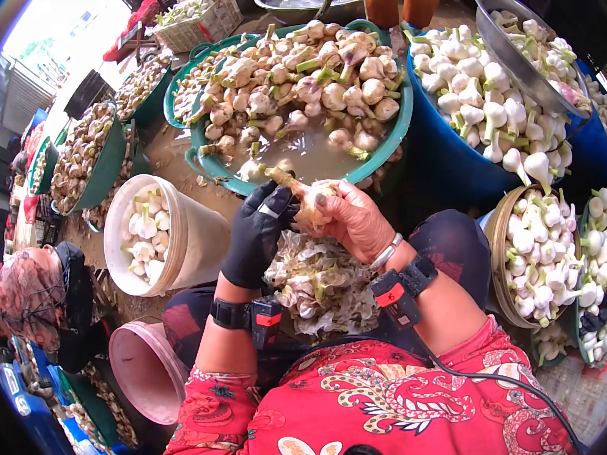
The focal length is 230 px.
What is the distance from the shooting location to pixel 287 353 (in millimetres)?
396

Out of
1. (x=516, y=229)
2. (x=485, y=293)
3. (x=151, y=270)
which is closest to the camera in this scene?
(x=485, y=293)

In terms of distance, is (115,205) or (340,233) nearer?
(340,233)

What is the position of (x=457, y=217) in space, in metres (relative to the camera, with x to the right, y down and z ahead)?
(0.226, -0.013, 0.289)

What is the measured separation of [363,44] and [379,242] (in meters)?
0.445

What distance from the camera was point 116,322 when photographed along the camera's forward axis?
89.1 centimetres

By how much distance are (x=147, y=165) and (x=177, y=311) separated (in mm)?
939

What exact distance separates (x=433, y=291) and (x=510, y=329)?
685mm

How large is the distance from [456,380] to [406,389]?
0.057m

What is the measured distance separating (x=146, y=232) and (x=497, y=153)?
84.8cm

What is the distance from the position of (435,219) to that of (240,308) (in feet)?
0.999

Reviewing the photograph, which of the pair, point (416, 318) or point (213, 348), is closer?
point (416, 318)

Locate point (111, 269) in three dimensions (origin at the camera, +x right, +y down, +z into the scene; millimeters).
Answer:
(-554, 125, 494)

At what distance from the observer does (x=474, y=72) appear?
321mm

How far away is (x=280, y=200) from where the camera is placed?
0.281 metres

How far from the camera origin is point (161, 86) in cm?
90.7

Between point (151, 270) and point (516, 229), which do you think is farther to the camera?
point (151, 270)

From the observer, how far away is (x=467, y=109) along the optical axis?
0.336 metres

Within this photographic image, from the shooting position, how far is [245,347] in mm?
279

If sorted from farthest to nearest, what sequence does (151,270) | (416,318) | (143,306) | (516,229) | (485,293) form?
(143,306)
(151,270)
(516,229)
(485,293)
(416,318)

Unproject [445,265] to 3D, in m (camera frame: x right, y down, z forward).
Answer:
(0.189, 0.052, 0.267)

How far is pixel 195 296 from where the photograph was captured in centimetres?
38.3

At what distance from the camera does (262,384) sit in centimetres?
32.1
